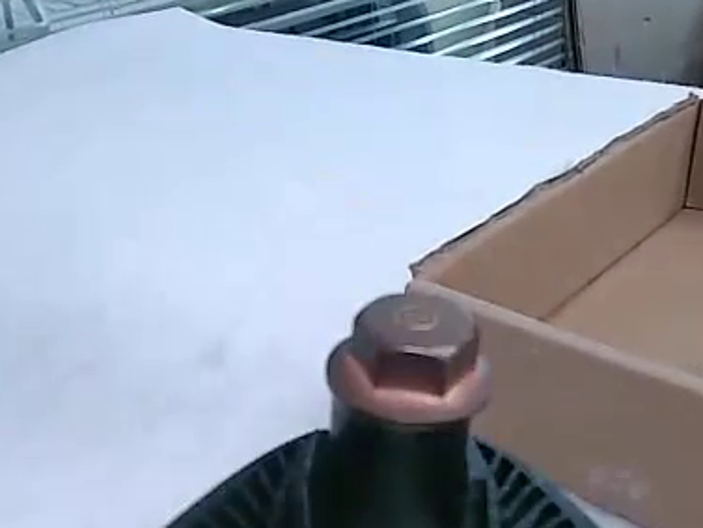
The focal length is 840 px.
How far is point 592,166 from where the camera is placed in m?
0.239

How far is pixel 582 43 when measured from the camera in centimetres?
109.5

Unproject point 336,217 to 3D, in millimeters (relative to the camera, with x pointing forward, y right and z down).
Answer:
(344, -6, -19)

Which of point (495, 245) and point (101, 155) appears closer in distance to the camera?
point (495, 245)

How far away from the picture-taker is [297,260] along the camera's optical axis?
1.030ft

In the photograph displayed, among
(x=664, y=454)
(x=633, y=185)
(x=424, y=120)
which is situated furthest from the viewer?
(x=424, y=120)

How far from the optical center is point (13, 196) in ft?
1.333

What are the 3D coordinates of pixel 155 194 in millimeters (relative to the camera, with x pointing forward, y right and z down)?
(389, -87, -30)

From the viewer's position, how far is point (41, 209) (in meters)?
0.387

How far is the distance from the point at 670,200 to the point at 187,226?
189 millimetres

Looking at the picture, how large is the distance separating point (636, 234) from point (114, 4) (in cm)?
71.3

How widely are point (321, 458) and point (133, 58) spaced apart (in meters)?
0.576

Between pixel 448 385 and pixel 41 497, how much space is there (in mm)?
144

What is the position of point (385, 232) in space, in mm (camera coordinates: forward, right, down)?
(325, 13, -12)

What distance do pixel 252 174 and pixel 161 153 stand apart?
66 mm

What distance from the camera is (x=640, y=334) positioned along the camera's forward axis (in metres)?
0.233

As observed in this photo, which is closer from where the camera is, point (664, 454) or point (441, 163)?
point (664, 454)

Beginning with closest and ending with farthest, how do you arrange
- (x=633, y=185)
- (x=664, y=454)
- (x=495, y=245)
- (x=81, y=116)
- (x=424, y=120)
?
(x=664, y=454)
(x=495, y=245)
(x=633, y=185)
(x=424, y=120)
(x=81, y=116)

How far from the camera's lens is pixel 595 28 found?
1109 mm

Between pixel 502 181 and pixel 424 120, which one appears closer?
pixel 502 181

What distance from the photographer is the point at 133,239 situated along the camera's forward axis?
13.67 inches

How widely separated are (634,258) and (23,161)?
0.321 meters

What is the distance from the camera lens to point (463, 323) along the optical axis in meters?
0.110
